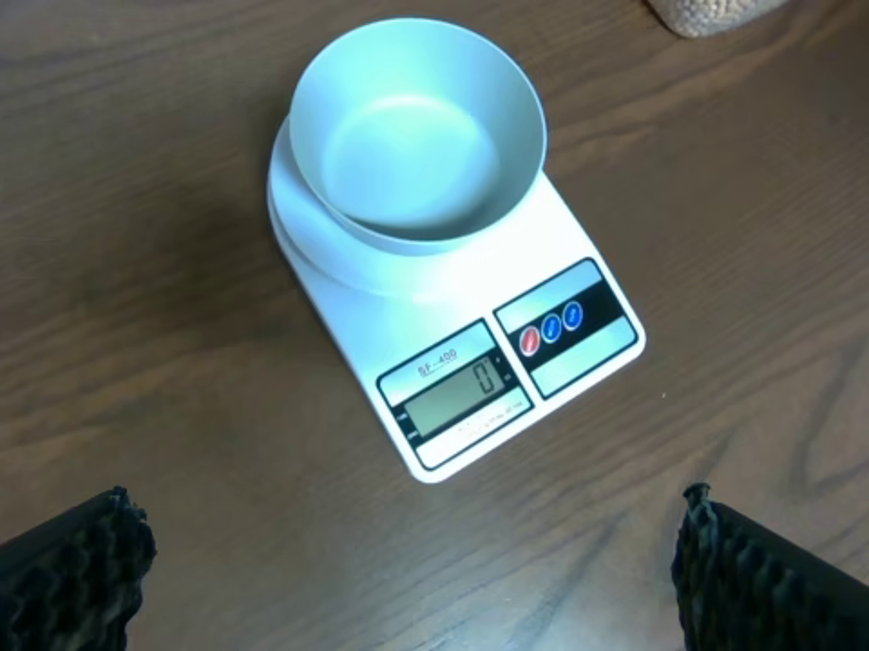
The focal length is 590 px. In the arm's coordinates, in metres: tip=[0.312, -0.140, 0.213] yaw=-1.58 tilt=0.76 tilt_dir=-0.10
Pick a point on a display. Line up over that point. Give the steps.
Display: at (475, 382)
Going straight down, the gripper lands at: (375, 516)
Error right in the picture ≈ 0.049 m
Error up in the picture ≈ 0.068 m
Picture right, in the arm's axes = (cos(yaw), sin(yaw)) = (cos(-1.58), sin(-1.58)) = (-0.009, -1.000)
Picture up, in the arm's axes = (-sin(yaw), cos(yaw)) = (1.000, -0.009)
Move = error right * picture right + error up * picture up = 0.049 * (-0.009, -1.000) + 0.068 * (1.000, -0.009) = (0.068, -0.050) m
New position = tip + move = (0.312, -0.140) + (0.068, -0.050) = (0.380, -0.190) m
Distance to move = sqrt(0.068^2 + (-0.050)^2) = 0.084 m
Already lined up (within 0.02 m)? 0.084 >= 0.02, so no
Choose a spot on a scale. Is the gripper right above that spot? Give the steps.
Scale: at (482, 328)
Going straight down, the gripper lands at: (375, 516)
Error right in the picture ≈ 0.053 m
Error up in the picture ≈ 0.097 m
Picture right, in the arm's axes = (cos(yaw), sin(yaw)) = (cos(-1.58), sin(-1.58)) = (-0.009, -1.000)
Picture up, in the arm's axes = (-sin(yaw), cos(yaw)) = (1.000, -0.009)
Move = error right * picture right + error up * picture up = 0.053 * (-0.009, -1.000) + 0.097 * (1.000, -0.009) = (0.097, -0.054) m
New position = tip + move = (0.312, -0.140) + (0.097, -0.054) = (0.409, -0.194) m
Distance to move = sqrt(0.097^2 + (-0.054)^2) = 0.111 m
Lined up (within 0.02 m)? 0.111 >= 0.02, so no
